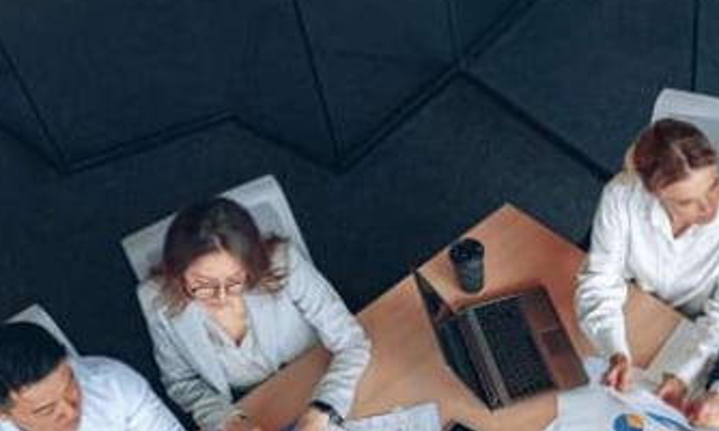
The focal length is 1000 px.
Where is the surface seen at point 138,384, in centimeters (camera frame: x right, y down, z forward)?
(-50, 39, 229)

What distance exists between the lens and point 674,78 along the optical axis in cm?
417

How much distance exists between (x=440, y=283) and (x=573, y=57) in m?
2.17

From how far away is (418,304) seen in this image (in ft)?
8.31

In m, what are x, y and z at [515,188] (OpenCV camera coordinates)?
(0.61, -0.10, 3.89)

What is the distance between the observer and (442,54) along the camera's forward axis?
14.6 ft

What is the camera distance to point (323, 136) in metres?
4.19

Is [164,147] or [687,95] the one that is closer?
[687,95]

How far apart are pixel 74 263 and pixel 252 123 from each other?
1.00 meters

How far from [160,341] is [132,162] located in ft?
6.88

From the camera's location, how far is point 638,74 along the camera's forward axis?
4.23m

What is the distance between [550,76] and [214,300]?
2.43 metres

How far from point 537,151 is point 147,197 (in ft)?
5.38

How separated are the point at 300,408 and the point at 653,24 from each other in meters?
2.81

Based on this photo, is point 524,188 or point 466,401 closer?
point 466,401

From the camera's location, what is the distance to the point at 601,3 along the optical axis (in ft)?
15.0

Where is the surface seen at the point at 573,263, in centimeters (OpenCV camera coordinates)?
(55, 12, 253)

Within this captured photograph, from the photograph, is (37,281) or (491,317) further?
(37,281)

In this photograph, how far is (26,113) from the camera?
4638mm

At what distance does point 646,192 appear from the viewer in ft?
7.70

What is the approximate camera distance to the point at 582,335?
2.34 metres
